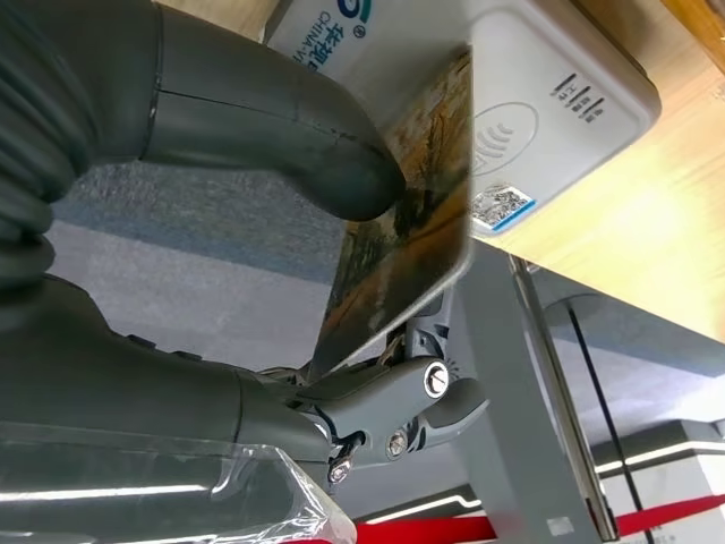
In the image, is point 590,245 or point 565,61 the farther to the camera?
point 590,245

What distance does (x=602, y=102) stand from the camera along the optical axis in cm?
15.3

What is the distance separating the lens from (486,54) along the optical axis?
0.458ft

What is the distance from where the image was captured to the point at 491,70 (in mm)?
143

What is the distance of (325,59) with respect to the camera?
14.2cm

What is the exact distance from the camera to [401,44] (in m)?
0.138

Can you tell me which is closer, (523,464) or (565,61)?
(565,61)

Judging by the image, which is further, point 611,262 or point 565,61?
point 611,262

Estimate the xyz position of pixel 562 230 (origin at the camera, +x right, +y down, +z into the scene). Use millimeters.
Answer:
(107, -22, 256)

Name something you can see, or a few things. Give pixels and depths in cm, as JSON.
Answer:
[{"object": "white plastic card reader", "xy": [539, 103], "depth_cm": 15.3}]

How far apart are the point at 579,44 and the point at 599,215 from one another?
132mm

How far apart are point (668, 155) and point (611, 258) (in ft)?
0.270

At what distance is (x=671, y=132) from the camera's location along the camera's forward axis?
0.678 ft

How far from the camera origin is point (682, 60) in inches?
6.98

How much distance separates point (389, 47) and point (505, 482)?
0.931 m

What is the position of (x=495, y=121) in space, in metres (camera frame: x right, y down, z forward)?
(0.044, -0.049, 0.158)

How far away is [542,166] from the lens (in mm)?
174

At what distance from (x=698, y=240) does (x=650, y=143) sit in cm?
10.8
